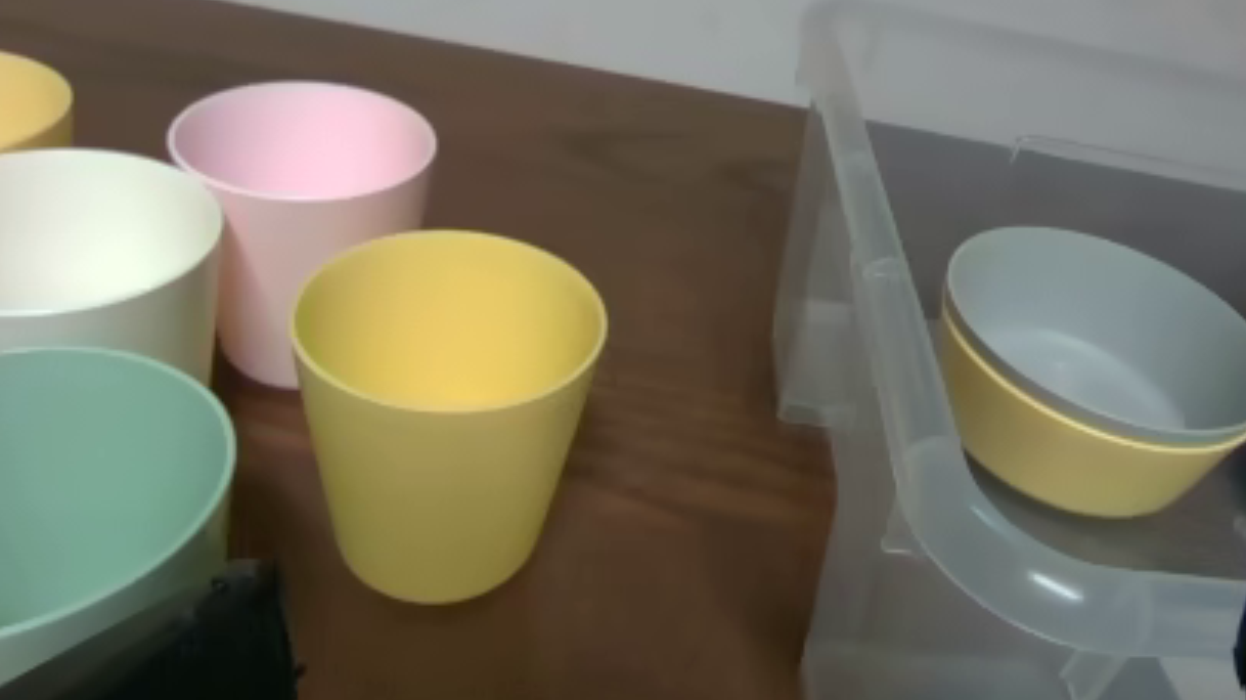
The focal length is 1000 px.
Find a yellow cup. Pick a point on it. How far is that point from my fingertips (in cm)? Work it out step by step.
Where the fingertips would meet: at (738, 607), depth ≈ 9.5 cm
Yellow cup: at (449, 326), depth ≈ 29.2 cm
Forward = object depth - fingertip depth = 29.2 - 9.5 = 19.7 cm
Right of the fingertips ≈ -8.7 cm
Down from the fingertips ≈ -1.2 cm
Total distance = √(forward² + right² + down²) = √(19.7² + (-8.7)² + (-1.2)²) = 21.6 cm
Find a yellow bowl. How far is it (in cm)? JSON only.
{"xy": [1069, 465], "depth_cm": 32.5}
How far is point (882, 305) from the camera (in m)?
0.203
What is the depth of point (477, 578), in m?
0.276
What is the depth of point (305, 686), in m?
0.251
